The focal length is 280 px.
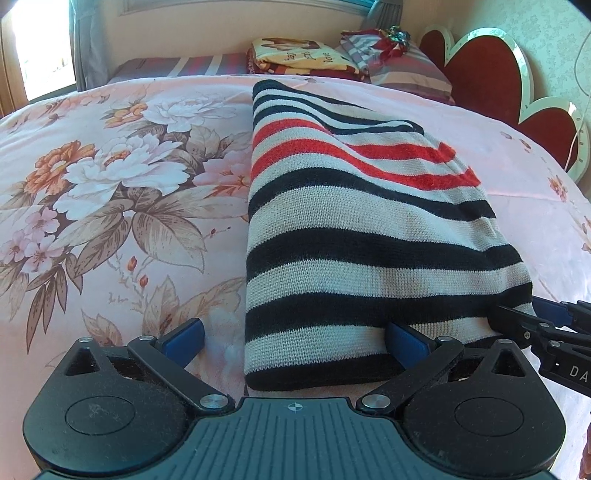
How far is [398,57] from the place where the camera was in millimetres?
972

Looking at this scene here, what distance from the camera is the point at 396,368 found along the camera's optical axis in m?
0.125

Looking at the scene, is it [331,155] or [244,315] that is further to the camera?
[331,155]

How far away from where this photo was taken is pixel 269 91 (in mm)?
250

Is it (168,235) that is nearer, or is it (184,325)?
(184,325)

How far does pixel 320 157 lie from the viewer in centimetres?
16.6

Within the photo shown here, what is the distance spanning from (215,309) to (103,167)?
197mm

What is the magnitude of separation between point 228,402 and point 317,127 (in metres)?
0.194

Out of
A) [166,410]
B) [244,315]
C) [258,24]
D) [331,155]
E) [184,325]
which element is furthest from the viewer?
[258,24]

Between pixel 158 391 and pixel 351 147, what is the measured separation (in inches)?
8.42

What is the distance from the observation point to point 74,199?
18.5 centimetres

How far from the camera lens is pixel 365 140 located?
224 millimetres

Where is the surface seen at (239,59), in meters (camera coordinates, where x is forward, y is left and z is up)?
(1.248, 0.325, 1.109)

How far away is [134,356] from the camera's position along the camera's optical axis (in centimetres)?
8.1

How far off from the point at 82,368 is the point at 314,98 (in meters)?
0.300

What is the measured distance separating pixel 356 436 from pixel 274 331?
75 mm

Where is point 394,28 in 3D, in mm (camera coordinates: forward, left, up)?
(1130, -571, 1338)

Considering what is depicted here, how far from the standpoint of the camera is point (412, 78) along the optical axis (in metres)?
0.989

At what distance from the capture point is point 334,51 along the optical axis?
1.104 metres

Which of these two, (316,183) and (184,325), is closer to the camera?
(184,325)

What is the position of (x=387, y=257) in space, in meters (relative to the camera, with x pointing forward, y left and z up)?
(0.144, -0.048, -0.001)

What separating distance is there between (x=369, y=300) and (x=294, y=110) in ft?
0.568

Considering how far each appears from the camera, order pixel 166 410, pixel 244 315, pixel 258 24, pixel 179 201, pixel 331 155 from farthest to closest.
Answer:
pixel 258 24 > pixel 179 201 > pixel 331 155 > pixel 244 315 > pixel 166 410
